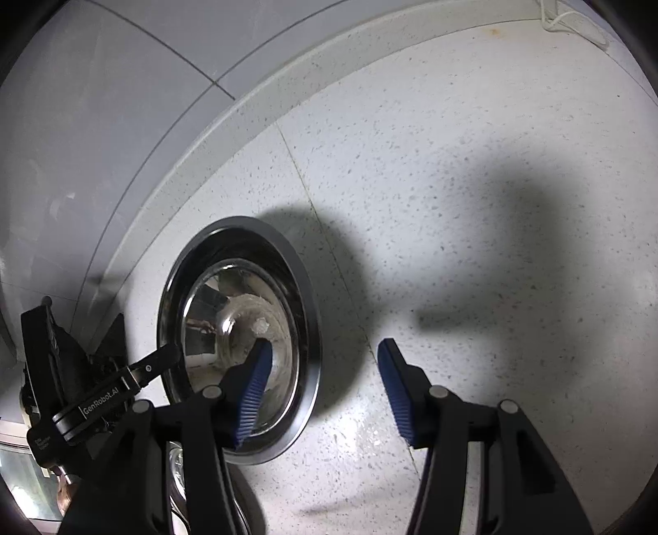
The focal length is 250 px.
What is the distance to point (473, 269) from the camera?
0.13 meters

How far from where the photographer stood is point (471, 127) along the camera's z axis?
5.51 inches

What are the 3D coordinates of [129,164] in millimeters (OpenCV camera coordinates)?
(-271, -155, 242)

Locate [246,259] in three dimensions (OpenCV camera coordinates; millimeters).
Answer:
(-60, -13, 185)

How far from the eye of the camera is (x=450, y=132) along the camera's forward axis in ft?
0.48

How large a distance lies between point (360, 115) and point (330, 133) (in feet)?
0.11

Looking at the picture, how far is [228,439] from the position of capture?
6.3 cm

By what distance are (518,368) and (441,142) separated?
158mm

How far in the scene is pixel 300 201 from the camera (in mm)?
198

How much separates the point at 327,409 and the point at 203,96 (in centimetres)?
34.3

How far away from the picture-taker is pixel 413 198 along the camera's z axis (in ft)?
0.50

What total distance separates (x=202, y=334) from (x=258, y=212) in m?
0.12

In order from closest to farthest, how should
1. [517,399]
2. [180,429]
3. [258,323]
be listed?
1. [180,429]
2. [517,399]
3. [258,323]

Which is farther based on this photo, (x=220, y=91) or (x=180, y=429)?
(x=220, y=91)

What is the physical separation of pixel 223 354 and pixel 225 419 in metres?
0.15

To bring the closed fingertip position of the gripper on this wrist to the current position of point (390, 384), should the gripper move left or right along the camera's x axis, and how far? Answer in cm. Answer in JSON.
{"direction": "right", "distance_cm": 2.6}

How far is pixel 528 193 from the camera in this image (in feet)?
0.38

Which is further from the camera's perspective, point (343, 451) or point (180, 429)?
point (343, 451)

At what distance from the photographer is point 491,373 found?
11.1cm

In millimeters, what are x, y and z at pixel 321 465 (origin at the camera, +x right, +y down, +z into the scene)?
(-3, 137, 147)

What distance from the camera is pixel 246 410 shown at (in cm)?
7.6

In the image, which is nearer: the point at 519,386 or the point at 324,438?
the point at 519,386

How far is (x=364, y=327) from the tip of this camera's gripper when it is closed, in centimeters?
3.4

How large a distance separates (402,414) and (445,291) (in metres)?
0.08

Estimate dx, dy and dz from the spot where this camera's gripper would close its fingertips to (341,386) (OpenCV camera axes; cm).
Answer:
(0.9, 3.5, 2.5)

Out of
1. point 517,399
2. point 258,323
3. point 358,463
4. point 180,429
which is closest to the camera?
point 180,429

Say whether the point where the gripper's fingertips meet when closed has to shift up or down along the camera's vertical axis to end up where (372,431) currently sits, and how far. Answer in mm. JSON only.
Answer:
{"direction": "down", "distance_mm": 62}
